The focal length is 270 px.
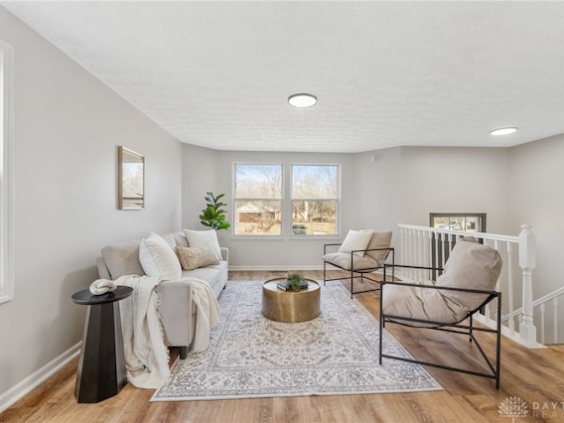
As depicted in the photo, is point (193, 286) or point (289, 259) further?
point (289, 259)

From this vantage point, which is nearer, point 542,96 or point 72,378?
point 72,378

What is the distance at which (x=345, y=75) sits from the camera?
230 centimetres

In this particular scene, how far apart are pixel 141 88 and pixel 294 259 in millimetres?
3827

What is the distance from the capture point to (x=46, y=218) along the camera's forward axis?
2015 mm

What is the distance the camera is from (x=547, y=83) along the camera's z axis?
2.38 meters

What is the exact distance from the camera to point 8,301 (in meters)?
1.72

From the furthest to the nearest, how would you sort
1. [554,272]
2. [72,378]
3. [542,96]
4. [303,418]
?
[554,272] → [542,96] → [72,378] → [303,418]

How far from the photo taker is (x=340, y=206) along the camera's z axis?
18.1ft

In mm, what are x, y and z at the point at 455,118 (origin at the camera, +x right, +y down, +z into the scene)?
(2151, -1149, 3332)

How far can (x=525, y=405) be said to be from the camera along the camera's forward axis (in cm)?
162

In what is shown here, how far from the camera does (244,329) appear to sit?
2.76 meters

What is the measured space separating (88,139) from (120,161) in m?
0.47

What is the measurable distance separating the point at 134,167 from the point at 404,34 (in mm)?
2973

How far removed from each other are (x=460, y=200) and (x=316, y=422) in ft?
15.4

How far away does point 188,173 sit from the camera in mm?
5090

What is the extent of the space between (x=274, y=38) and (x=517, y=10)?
142 cm

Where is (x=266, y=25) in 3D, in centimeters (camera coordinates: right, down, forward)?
(-9, -115, 171)

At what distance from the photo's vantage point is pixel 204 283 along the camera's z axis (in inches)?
94.9

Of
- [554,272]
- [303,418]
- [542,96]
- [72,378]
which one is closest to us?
[303,418]

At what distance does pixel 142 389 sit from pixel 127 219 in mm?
1846

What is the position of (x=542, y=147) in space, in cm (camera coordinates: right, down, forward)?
(414, -102, 422)
